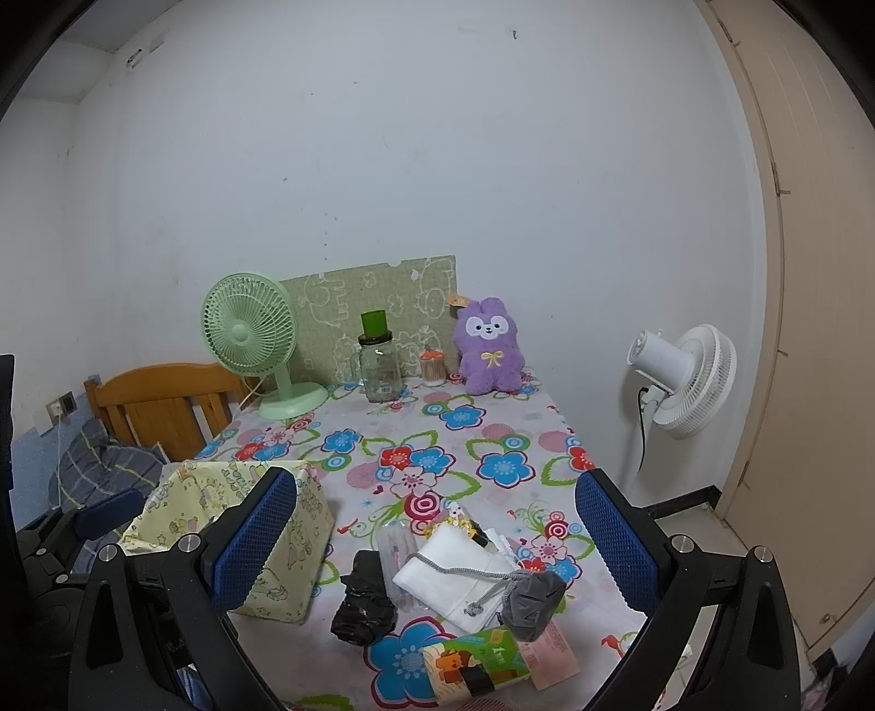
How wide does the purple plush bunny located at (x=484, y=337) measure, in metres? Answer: 0.123 metres
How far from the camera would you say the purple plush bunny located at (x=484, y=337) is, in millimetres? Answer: 697 millimetres
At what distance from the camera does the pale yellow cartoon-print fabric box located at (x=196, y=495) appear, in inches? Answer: 13.5 inches
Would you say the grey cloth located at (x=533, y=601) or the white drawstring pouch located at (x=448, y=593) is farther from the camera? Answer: the white drawstring pouch
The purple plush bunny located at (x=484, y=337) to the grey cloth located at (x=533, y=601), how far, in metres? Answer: 0.555 metres
